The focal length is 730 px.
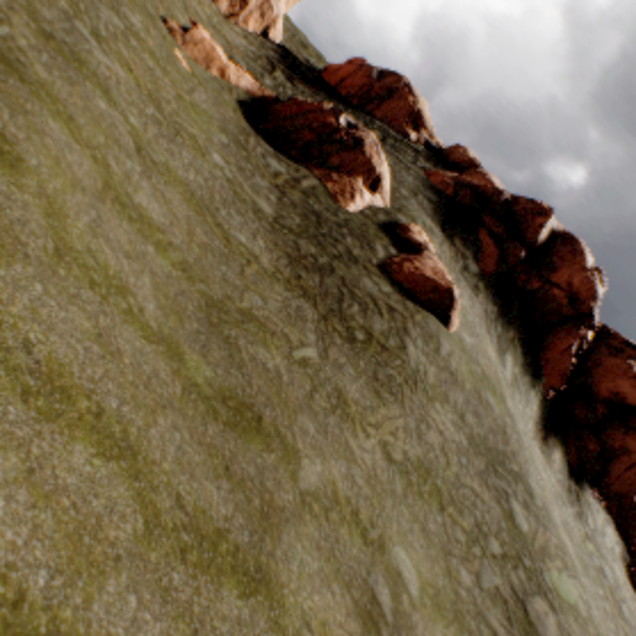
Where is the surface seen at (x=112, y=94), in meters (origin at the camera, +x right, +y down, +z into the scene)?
(-4.74, -5.11, 16.99)

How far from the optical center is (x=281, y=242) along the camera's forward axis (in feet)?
67.7

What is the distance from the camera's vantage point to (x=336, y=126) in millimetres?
28075

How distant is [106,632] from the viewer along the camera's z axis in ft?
25.2

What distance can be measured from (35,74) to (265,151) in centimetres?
1209

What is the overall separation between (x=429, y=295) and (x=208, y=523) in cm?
1433

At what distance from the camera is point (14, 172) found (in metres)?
11.0

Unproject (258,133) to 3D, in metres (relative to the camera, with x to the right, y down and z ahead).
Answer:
(-2.13, -6.51, 26.22)

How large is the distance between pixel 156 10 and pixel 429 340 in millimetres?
14944

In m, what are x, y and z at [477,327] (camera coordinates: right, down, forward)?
(6.04, 0.40, 27.84)

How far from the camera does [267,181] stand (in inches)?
922

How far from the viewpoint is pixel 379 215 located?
26.8m

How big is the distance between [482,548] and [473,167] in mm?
23636

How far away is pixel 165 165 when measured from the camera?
57.5ft

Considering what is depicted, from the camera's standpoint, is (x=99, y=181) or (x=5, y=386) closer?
(x=5, y=386)

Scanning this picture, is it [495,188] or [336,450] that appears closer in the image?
[336,450]

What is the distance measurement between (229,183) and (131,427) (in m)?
11.8

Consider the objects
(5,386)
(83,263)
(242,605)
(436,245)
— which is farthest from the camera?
(436,245)

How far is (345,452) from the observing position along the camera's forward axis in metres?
15.7

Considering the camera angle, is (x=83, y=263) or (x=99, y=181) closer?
(x=83, y=263)

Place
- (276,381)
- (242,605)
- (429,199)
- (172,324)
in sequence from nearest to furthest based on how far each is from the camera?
1. (242,605)
2. (172,324)
3. (276,381)
4. (429,199)

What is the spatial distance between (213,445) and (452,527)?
28.4 feet

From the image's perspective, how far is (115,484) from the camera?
29.9 feet
